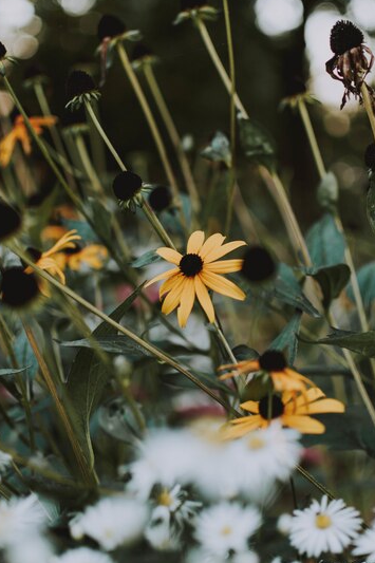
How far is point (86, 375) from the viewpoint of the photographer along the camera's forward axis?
1.64 feet

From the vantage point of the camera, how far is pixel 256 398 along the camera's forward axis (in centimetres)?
43

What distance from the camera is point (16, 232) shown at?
0.43m

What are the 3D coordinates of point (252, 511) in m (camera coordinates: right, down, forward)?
(0.04, 0.13, 0.40)

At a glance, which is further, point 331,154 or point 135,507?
point 331,154

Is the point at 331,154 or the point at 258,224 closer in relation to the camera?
the point at 258,224

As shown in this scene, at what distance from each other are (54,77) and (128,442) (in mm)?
3082

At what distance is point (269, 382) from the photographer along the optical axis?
16.2 inches

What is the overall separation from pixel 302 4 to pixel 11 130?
155 cm

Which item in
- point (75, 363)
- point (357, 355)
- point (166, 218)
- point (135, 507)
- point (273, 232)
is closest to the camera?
point (135, 507)

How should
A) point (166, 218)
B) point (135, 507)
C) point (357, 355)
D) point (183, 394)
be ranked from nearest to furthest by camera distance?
point (135, 507)
point (357, 355)
point (166, 218)
point (183, 394)

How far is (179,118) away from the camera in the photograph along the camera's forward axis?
3538 millimetres

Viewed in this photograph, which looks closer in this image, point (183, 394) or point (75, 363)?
point (75, 363)

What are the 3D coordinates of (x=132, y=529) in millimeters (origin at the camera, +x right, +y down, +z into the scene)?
(-30, 135, 394)

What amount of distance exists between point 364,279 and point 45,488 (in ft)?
1.26

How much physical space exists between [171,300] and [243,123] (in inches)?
9.8

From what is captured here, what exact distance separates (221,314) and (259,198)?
0.43 meters

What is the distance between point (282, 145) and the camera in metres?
2.88

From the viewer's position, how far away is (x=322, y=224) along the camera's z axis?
0.71m

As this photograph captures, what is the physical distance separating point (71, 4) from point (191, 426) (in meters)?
2.84

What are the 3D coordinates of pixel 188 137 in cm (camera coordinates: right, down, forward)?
(0, -18, 90)

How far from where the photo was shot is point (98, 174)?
1127mm

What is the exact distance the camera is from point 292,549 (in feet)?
1.59
